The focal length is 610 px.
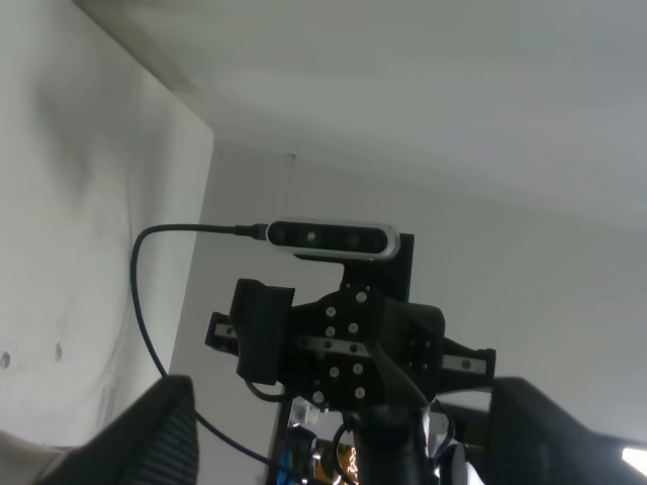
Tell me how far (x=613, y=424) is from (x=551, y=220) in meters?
0.490

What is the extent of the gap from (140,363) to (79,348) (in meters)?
0.216

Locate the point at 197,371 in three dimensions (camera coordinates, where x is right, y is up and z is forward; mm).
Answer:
(-316, -298, 1474)

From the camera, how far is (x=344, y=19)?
395 millimetres

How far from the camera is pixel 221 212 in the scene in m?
1.470

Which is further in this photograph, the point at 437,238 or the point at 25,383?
the point at 437,238

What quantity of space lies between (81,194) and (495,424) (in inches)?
14.02

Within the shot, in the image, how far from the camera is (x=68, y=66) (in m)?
0.347

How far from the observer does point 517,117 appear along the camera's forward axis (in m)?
0.540

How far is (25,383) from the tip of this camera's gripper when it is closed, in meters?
0.324

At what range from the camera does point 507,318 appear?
55.65 inches

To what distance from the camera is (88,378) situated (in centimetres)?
50.4

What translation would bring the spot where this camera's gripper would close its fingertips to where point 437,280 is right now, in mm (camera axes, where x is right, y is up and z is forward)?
(247, -48, 1304)

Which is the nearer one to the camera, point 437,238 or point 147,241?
point 147,241

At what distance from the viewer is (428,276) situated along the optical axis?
1.430 metres

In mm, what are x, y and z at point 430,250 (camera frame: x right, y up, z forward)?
(233, -7, 1423)

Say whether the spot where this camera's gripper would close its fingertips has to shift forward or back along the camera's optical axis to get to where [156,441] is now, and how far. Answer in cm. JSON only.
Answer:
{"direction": "back", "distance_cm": 2.8}

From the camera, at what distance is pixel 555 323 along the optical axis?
4.589 ft

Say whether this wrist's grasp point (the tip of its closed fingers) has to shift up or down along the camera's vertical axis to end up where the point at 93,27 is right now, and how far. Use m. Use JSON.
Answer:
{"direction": "up", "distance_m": 0.161}

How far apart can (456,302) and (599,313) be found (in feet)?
1.031

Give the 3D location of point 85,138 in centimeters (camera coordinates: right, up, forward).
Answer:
(-15.5, 6.9, 39.3)

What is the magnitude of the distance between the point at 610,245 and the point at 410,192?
0.452 metres

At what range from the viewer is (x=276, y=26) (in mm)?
439

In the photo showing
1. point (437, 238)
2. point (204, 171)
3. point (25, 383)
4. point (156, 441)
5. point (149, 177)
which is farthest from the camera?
point (437, 238)

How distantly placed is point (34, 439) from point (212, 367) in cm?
107.4

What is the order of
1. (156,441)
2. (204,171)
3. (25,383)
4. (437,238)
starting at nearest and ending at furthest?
(156,441)
(25,383)
(204,171)
(437,238)

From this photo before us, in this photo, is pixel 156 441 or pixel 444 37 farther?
pixel 444 37
